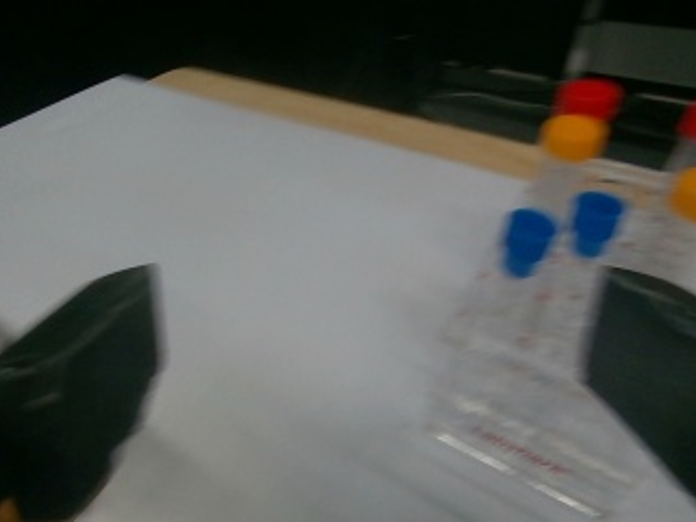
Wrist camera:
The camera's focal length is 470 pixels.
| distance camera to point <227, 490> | 8.1 in |
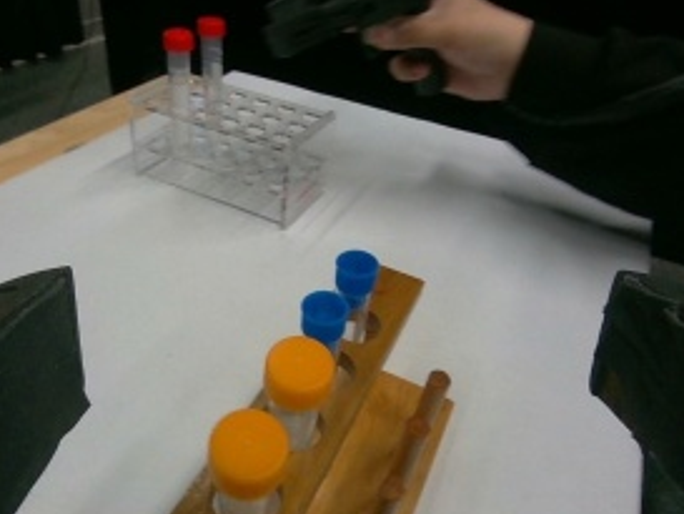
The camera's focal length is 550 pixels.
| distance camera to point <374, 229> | 17.8 in |
